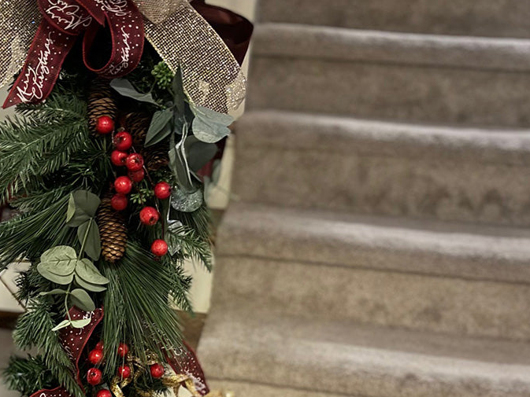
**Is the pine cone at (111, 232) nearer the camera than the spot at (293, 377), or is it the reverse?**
The pine cone at (111, 232).

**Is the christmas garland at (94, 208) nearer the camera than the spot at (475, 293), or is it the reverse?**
The christmas garland at (94, 208).

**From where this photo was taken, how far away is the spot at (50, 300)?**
123.4cm.

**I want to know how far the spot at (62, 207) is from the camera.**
120.5cm.

